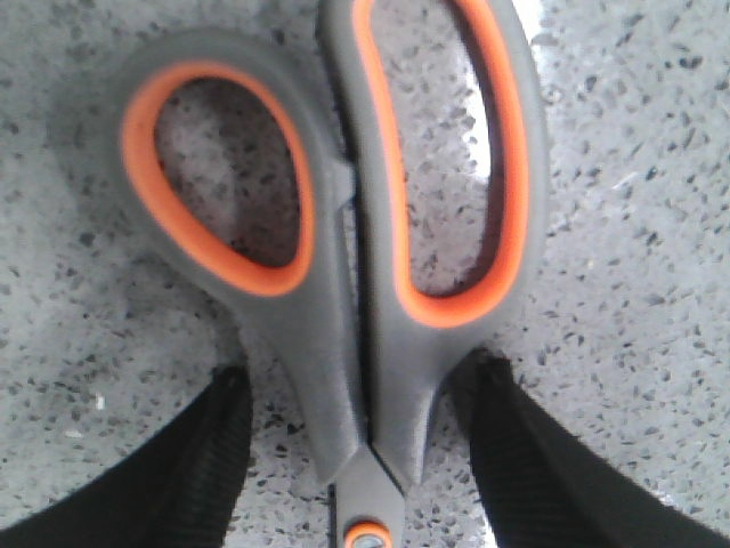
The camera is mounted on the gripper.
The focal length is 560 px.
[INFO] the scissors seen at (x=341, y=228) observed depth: 4.2 inches.
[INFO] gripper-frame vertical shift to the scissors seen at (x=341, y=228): Up: 1.5 inches.
